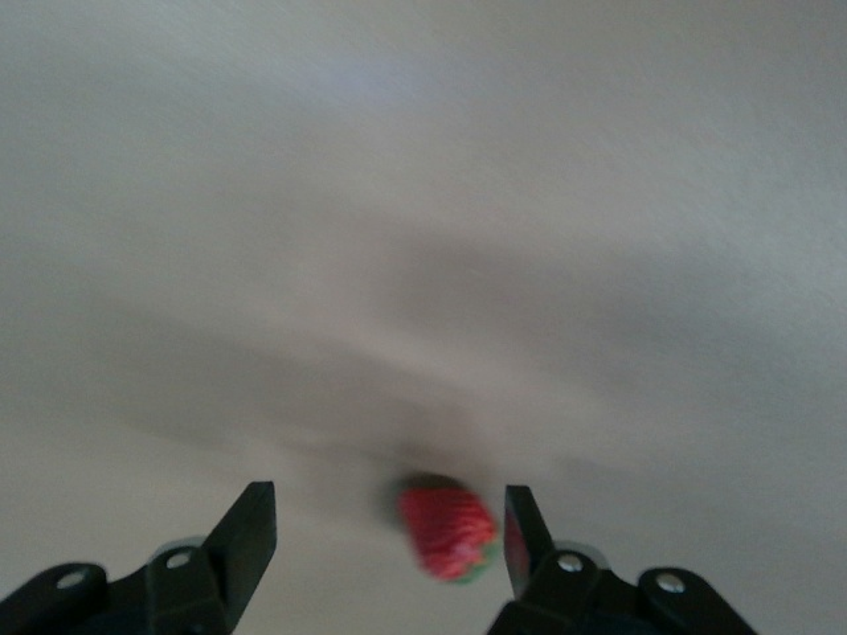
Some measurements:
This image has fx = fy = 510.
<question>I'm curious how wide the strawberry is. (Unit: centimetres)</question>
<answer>2.9</answer>
